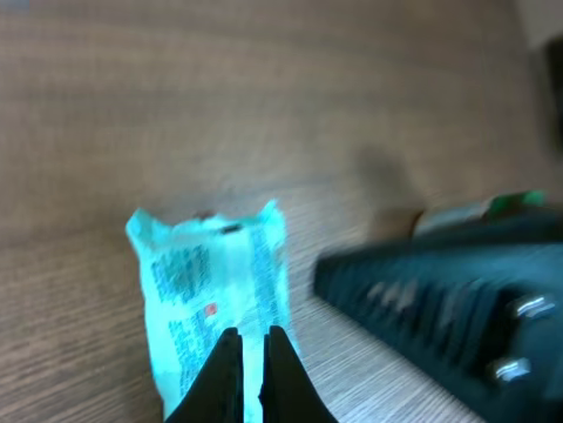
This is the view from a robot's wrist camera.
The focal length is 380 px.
Give me the direct distance from the spot at pixel x=442, y=250 to the spot at pixel x=425, y=109. In cm, please.
Answer:
30.5
Give me the direct distance from the spot at pixel x=469, y=138 to the spot at pixel x=175, y=374. In cm, please.
Answer:
41.3
Give me the direct distance from the spot at pixel x=331, y=138 to the spot at pixel x=355, y=189. In cm, please.
Answer:
4.3
What's the camera's distance to the spot at pixel x=355, y=189, in cm?
Answer:
29.3
Need depth of the spot at pixel x=175, y=374 from the camera. In cm, please.
Answer:
15.8
